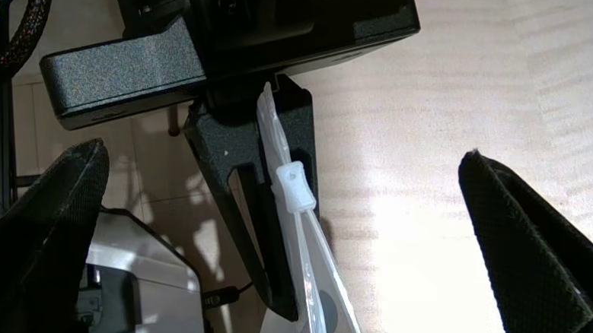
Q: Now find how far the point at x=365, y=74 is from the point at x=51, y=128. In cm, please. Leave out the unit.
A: 93.9
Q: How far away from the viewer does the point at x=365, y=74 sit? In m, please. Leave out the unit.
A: 0.275
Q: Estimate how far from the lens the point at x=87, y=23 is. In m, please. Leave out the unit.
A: 1.100
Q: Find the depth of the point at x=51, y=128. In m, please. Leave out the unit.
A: 1.019
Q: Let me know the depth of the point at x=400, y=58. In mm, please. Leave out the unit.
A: 280
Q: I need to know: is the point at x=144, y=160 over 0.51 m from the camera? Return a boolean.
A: true
